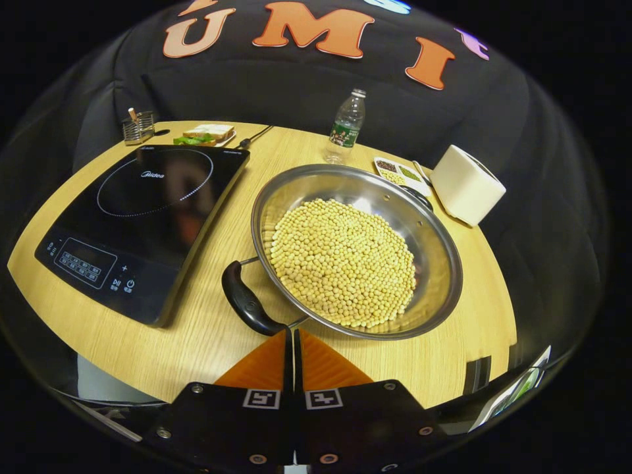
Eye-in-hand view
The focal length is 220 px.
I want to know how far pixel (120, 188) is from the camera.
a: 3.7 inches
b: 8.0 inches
b
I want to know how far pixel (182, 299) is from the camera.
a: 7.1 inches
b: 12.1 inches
a
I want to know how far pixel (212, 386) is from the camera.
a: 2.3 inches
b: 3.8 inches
a
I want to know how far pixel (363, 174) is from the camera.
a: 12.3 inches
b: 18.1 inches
a
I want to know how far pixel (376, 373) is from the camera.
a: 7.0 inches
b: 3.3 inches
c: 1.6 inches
a
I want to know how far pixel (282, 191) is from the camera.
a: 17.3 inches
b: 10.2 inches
b
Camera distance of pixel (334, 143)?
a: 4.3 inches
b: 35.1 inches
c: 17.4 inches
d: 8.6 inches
c
